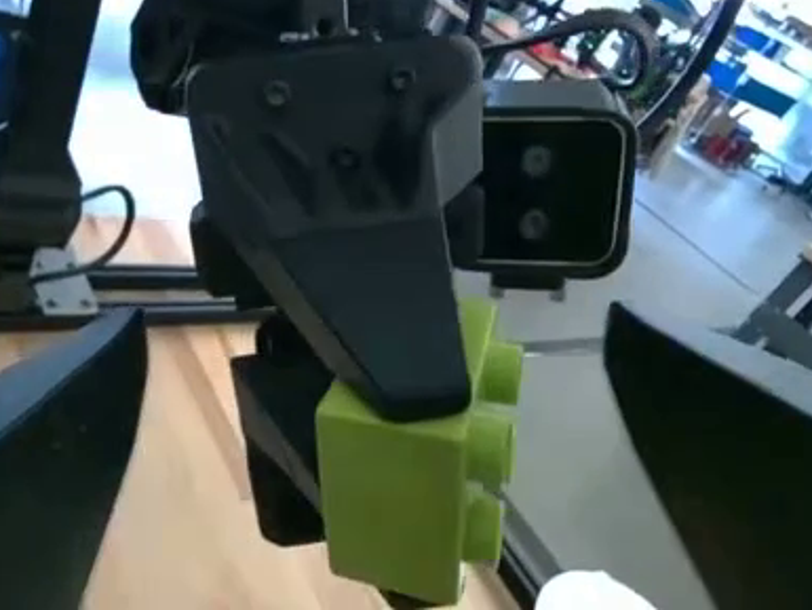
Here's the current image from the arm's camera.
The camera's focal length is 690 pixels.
The brick near (420, 471) lies roughly 2.3 centimetres from the fingertips.
